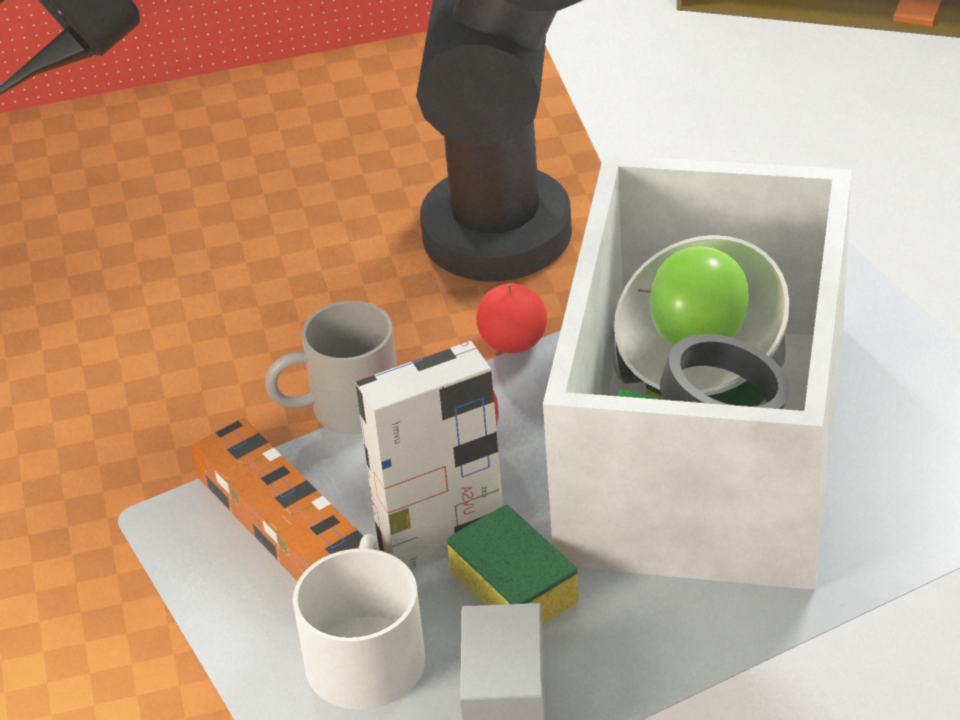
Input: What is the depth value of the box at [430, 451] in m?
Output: 1.69 m
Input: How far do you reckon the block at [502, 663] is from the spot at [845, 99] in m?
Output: 1.89 m
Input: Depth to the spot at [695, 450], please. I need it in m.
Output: 1.65 m
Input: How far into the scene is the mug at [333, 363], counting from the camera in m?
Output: 1.83 m
